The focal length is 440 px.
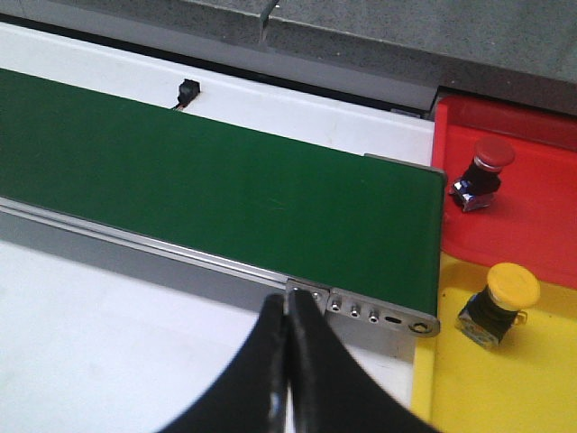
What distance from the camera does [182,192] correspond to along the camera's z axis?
0.376 m

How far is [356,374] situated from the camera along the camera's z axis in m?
0.076

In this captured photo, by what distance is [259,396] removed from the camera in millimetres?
69

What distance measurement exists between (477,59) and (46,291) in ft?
1.624

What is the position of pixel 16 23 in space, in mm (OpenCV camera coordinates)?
(-397, -269, 660)

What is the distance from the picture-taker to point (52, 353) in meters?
0.350

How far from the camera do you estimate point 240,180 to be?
15.33 inches

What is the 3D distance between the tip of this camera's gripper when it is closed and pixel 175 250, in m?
0.245

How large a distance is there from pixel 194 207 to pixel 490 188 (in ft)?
0.968

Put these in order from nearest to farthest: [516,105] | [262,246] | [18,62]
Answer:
[262,246] < [516,105] < [18,62]

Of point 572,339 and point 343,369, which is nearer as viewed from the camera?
point 343,369

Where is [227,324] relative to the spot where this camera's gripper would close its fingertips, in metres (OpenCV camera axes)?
(-0.052, 0.068, 0.260)

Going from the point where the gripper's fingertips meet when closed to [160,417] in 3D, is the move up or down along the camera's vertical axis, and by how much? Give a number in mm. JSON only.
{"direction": "down", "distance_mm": 121}

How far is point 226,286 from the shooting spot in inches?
15.79

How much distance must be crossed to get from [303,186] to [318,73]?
24.2 centimetres

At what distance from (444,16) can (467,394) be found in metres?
0.441

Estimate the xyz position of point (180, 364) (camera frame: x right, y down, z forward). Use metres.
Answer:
(-0.082, 0.125, 0.351)

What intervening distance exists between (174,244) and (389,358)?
19.8 centimetres

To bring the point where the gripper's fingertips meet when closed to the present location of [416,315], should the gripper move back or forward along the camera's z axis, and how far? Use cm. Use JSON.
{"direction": "forward", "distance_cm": 20.2}

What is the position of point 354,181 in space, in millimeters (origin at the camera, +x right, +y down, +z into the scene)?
(62, -22, 399)

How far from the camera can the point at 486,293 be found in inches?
13.73

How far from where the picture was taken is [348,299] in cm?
32.6

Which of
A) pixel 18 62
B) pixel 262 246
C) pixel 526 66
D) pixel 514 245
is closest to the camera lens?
pixel 262 246

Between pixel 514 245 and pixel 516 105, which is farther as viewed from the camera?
pixel 516 105

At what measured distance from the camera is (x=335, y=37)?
0.519 meters

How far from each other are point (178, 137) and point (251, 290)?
0.158 metres
